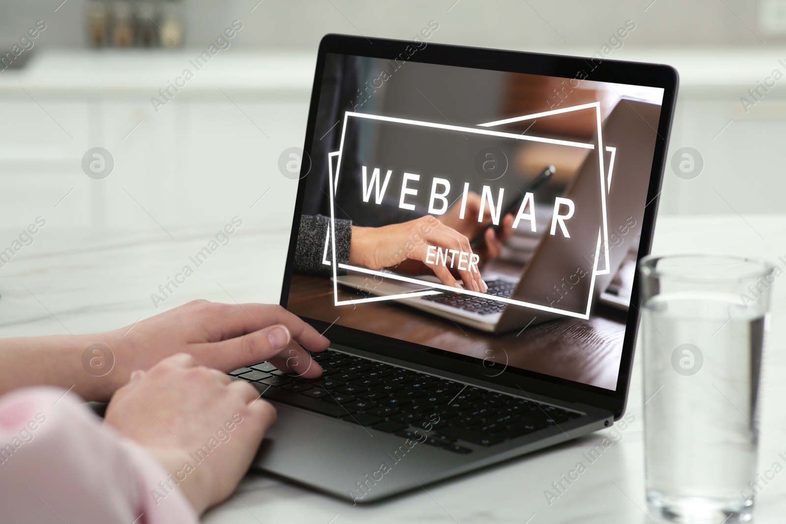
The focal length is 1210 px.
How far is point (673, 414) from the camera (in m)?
0.600
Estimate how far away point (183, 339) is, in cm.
77.1
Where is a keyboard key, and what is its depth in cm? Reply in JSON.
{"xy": [301, 400], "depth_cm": 72.5}
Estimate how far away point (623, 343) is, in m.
0.731
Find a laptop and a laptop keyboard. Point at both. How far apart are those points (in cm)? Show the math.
Laptop: at (425, 358), depth ≈ 81.0 cm
Laptop keyboard: at (407, 401), depth ≈ 72.4 cm
Difference across the image ≈ 2.3 cm
Depth difference = 81.0 − 72.4 = 8.6 cm
Straight-line distance = √(difference across the image² + depth difference²) = √(2.3² + 8.6²) = 8.9 cm
